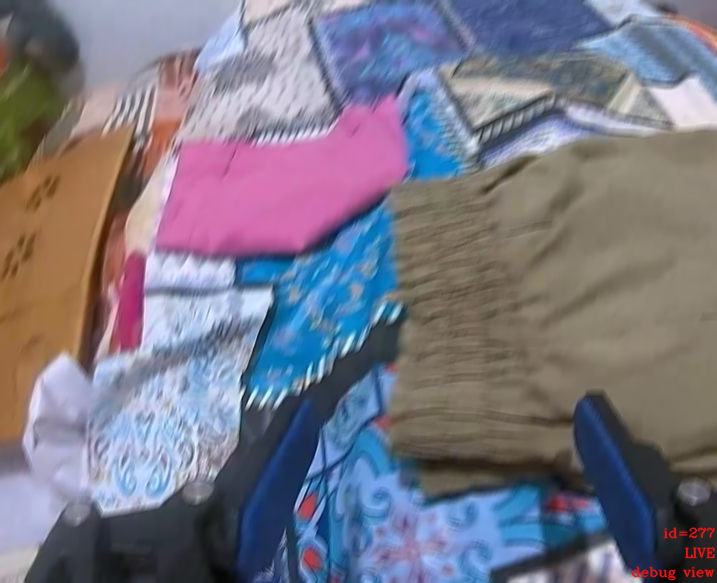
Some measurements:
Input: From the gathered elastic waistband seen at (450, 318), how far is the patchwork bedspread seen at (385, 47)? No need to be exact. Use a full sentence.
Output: The 3D distance between the gathered elastic waistband seen at (450, 318) and the patchwork bedspread seen at (385, 47) comes to 50 cm.
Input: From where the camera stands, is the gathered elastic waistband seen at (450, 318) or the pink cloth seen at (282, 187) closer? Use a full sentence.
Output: When the gathered elastic waistband seen at (450, 318) and the pink cloth seen at (282, 187) are compared by distance to the camera, the closer is the gathered elastic waistband.
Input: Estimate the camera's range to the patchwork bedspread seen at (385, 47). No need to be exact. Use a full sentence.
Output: Seen from the camera, the patchwork bedspread seen at (385, 47) lies at a depth of 55 cm.
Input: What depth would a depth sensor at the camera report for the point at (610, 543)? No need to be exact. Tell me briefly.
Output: The point at (610, 543) is at a depth of 13 cm.
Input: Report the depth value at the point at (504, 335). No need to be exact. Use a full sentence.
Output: In this image, the depth of the point at (504, 335) is roughly 18 cm.
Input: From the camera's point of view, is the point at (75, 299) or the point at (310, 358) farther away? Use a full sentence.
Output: Comparing the point at (75, 299) and the point at (310, 358), the more distant object is the point at (75, 299).
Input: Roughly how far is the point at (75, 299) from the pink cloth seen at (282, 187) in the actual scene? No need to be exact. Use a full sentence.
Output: Taking depth into account, the point at (75, 299) and the pink cloth seen at (282, 187) are 27 cm apart.
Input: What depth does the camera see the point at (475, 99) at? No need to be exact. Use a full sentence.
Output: Measured from the camera, the point at (475, 99) is 37 cm away.
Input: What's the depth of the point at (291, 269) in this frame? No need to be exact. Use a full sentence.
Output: From the lens, the point at (291, 269) is about 39 cm away.
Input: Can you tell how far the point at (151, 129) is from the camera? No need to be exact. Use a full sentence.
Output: The image puts the point at (151, 129) at a depth of 74 cm.
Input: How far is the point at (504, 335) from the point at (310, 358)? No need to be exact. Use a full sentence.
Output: The estimated distance from the point at (310, 358) to the point at (504, 335) is 15 cm.
